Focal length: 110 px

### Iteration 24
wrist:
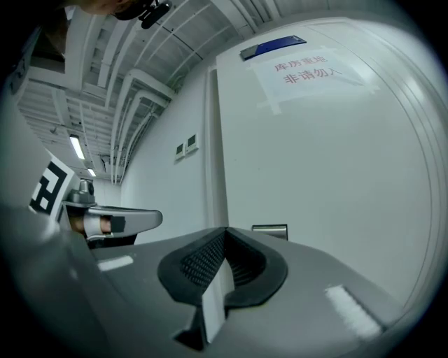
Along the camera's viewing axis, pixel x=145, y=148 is 1033mm out.
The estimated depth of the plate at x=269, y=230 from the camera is 178mm.
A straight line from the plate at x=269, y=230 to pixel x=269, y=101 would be 293mm long.

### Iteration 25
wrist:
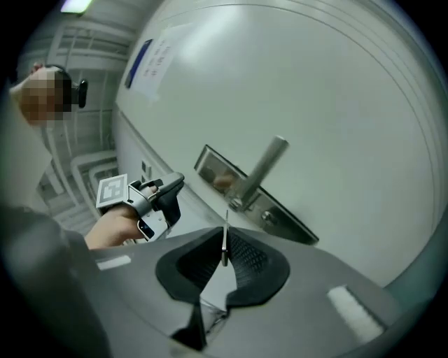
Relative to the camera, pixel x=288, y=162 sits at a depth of 165mm.
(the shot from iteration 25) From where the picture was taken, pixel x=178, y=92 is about 222mm away.
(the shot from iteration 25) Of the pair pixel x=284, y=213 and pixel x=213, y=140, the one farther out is pixel x=213, y=140.
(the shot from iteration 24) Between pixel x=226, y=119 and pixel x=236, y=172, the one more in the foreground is pixel x=236, y=172.
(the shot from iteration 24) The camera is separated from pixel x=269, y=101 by 222mm.
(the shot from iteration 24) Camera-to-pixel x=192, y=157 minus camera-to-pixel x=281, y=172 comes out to 264mm.
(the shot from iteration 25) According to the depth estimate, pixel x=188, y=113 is 224mm from the camera.
